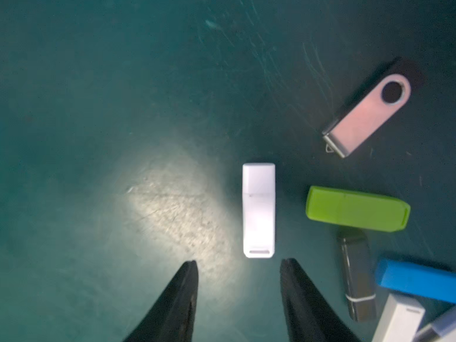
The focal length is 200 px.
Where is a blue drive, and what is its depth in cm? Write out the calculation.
Position in the image: (408, 277)
Edge pixels: (418, 295), (424, 266)
Apparent size = sqrt((424 - 418)**2 + (295 - 266)**2) = 30 px
Real size ~ 1.7 cm
Distance = focal length * real size / apparent size = 200 * 1.7 / 30 = 11.3 cm
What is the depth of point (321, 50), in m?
0.109
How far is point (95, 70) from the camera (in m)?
0.116
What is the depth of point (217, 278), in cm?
13.6
